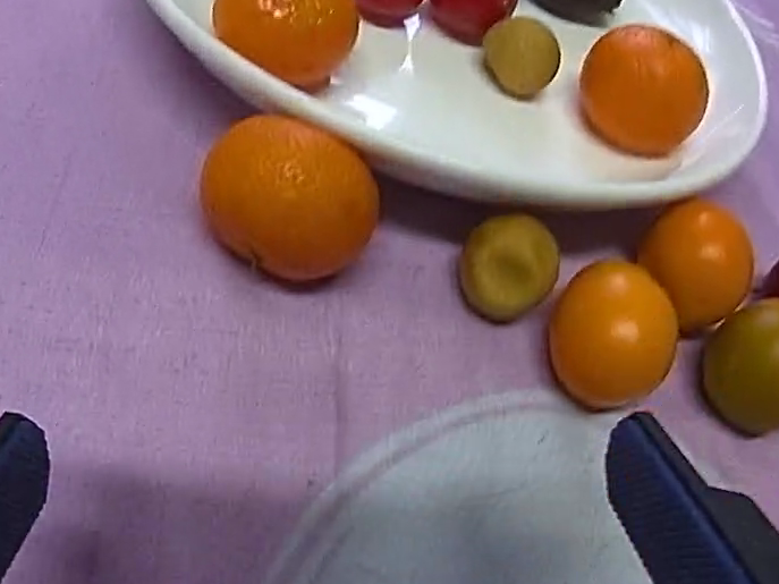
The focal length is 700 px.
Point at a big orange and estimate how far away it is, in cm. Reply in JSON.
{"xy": [288, 196], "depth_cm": 15.5}
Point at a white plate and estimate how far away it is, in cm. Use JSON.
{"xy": [414, 99], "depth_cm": 22.0}
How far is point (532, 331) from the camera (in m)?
0.184
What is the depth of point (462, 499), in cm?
15.4
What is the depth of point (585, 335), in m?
0.159
